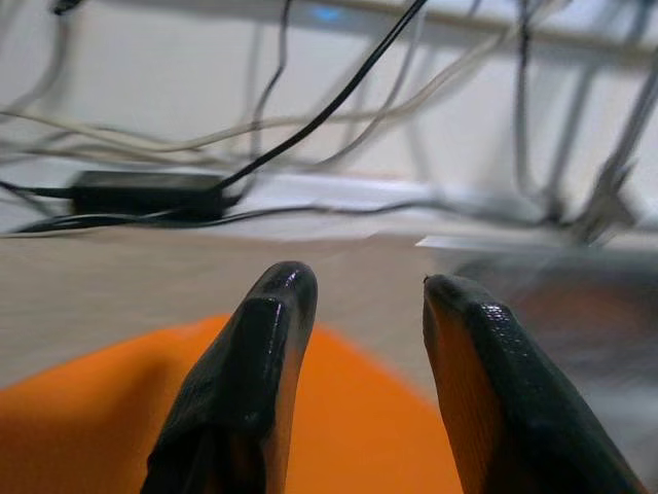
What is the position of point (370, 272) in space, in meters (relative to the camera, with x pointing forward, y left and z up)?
(0.329, -0.031, -0.019)

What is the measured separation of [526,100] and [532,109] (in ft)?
0.043

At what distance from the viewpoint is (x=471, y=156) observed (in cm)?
47.9

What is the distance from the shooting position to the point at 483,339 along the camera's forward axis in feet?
0.226

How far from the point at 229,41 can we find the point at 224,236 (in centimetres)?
18.9

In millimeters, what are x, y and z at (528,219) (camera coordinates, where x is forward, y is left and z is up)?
(494, -236, 33)

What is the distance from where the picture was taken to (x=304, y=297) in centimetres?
9.1

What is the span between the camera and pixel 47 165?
40.2 centimetres

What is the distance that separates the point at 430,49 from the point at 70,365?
408 mm

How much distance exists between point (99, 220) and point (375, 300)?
0.796ft

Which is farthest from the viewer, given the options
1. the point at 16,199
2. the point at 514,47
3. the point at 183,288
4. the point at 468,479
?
the point at 514,47

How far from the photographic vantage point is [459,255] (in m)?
0.393

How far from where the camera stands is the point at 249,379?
0.060 m

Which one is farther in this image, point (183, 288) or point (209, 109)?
point (209, 109)

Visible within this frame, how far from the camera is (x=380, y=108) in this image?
1.433 ft

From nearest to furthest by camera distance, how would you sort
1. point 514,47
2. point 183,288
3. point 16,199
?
1. point 183,288
2. point 16,199
3. point 514,47

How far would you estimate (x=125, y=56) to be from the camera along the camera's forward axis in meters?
0.387

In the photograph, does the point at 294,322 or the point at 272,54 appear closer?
the point at 294,322

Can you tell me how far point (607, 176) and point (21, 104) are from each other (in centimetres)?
59.8

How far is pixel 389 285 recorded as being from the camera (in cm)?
31.1

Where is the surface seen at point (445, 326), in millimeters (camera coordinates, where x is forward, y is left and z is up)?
(85, -23, -16)

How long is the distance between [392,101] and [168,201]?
24.7cm
